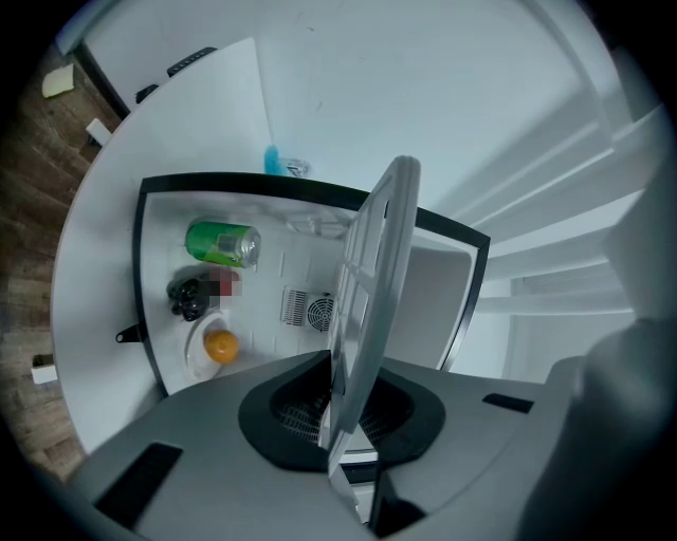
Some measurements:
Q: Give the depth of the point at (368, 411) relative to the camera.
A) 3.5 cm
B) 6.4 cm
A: B)
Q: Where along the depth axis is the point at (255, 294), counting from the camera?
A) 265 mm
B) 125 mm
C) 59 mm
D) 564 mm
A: A)
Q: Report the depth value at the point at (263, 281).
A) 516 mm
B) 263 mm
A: B)
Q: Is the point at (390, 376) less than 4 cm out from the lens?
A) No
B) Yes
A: A)
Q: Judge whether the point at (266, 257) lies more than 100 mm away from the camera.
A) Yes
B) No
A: A)
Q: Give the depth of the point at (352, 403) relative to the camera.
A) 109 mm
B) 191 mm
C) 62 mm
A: C)
